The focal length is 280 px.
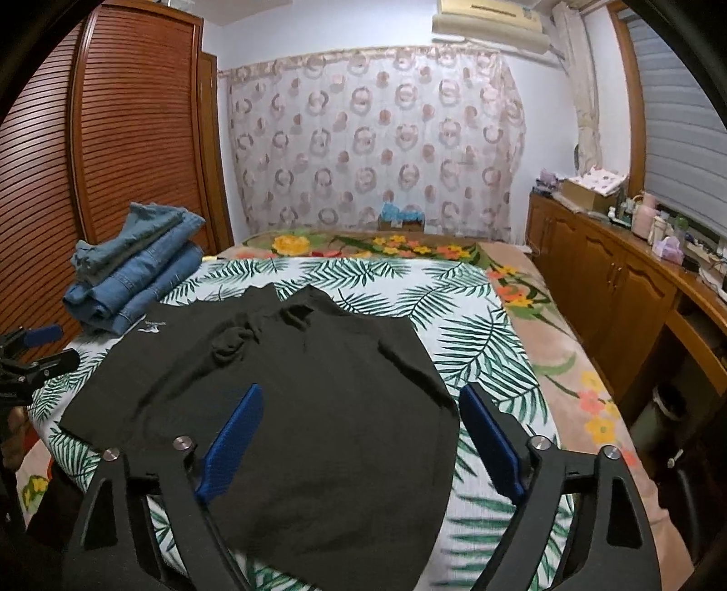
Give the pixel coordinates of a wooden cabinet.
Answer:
(618, 282)

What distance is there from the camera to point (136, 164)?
74.1 cm

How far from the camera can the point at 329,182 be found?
1.846m

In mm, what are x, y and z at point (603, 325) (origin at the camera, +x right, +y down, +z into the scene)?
(1003, 54, 851)

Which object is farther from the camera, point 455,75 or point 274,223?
point 274,223

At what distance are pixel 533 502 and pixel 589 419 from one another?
497mm

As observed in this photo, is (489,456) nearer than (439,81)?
Yes

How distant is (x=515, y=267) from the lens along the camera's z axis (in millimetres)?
876

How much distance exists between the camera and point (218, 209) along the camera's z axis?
1.837 meters

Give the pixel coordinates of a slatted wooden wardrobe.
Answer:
[127,127]

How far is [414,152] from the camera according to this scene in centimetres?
164.7

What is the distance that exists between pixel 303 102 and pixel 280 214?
2.857 ft

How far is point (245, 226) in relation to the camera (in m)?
2.132

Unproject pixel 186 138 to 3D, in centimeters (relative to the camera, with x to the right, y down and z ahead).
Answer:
(-81.5, -81.9, 98.2)

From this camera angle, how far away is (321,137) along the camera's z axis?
168.7cm

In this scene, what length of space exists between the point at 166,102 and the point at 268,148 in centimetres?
104.2

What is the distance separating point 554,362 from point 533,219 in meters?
1.508

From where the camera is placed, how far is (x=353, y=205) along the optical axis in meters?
1.907

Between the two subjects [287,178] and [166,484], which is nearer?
[166,484]
